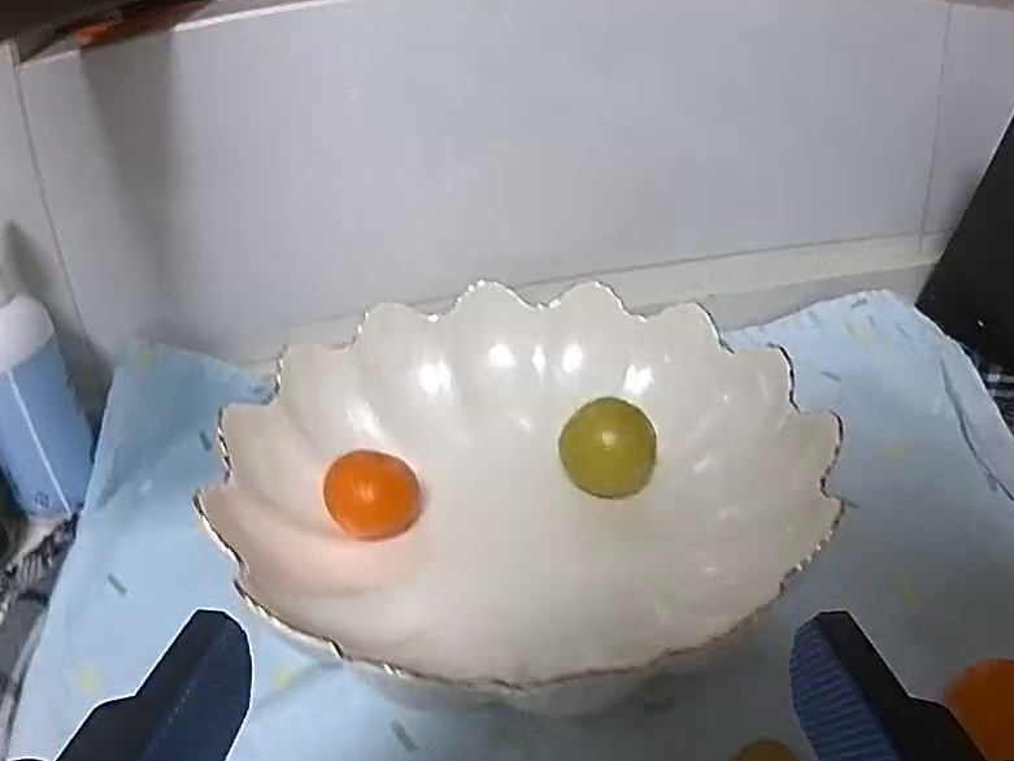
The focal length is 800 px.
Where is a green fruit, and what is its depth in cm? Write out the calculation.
Position in the image: (604, 448)
Edges: (608, 396), (608, 499)
Size in the image = 499 − 396 = 103 px
Physical size ≈ 5.0 cm
Distance = focal length × physical size ÷ size in the image = 800 × 5.0 ÷ 103 = 38.8 cm
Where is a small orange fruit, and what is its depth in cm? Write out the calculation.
Position in the image: (370, 491)
Edges: (322, 496), (423, 496)
Size in the image = 423 − 322 = 101 px
Physical size ≈ 4.8 cm
Distance = focal length × physical size ÷ size in the image = 800 × 4.8 ÷ 101 = 38.0 cm
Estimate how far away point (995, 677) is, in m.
0.257
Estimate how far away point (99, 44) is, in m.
0.338
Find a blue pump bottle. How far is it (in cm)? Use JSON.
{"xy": [16, 382], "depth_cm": 34.5}
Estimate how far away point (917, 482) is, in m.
0.399
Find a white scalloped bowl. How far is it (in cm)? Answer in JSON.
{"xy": [530, 640], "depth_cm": 32.4}
